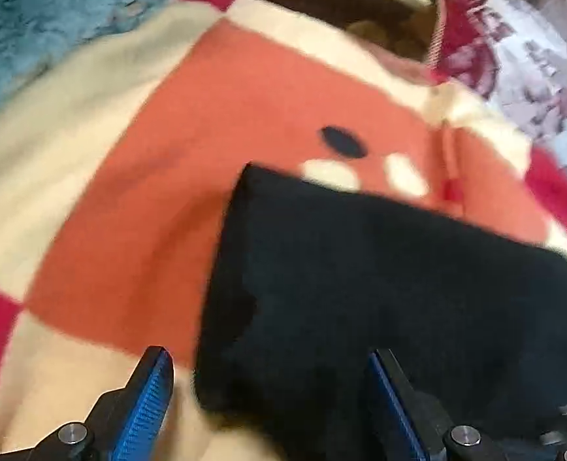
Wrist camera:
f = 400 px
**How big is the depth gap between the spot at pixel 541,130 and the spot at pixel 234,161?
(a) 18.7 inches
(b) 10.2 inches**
(b) 10.2 inches

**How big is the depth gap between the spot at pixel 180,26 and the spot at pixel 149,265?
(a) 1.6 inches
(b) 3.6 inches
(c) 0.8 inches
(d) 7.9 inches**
(b) 3.6 inches

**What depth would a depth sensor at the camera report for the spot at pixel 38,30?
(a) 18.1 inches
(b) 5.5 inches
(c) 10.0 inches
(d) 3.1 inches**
(b) 5.5 inches

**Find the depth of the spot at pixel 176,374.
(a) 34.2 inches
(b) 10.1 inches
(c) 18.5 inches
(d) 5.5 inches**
(d) 5.5 inches

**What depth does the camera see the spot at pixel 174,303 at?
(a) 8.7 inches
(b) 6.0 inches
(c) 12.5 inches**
(b) 6.0 inches

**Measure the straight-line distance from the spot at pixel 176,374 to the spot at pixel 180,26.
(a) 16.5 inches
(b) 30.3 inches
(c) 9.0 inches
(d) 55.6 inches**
(c) 9.0 inches

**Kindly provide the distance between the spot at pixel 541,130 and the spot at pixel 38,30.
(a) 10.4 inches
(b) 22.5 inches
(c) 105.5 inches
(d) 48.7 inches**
(b) 22.5 inches

